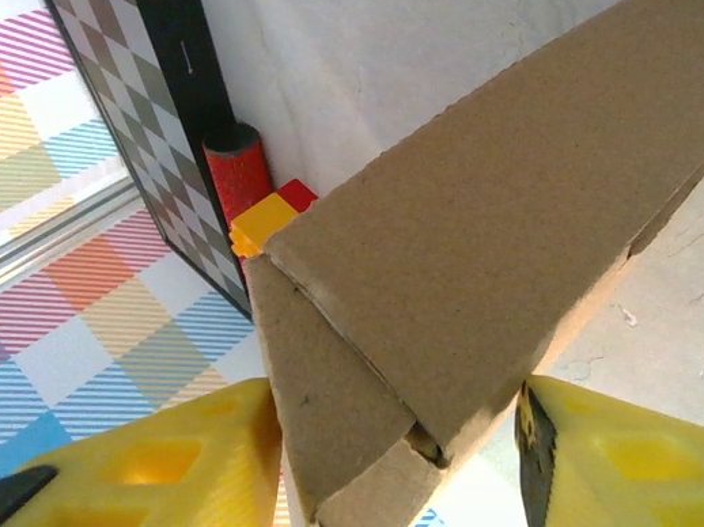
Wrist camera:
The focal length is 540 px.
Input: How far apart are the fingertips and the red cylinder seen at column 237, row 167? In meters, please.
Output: 0.310
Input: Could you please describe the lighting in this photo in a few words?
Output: Bright, with some overexposed areas
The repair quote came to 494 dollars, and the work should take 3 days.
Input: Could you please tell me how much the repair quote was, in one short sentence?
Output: The repair quote was 494 dollars.
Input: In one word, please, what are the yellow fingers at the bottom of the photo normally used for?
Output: Gripping
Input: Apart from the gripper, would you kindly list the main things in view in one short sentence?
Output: There is a brown cardboard object, a black-edged checkered panel, a red cylinder, small yellow and red pieces, and a colourful patterned surface.
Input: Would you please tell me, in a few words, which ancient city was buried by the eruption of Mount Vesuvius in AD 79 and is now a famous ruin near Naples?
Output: The Roman city of Pompeii
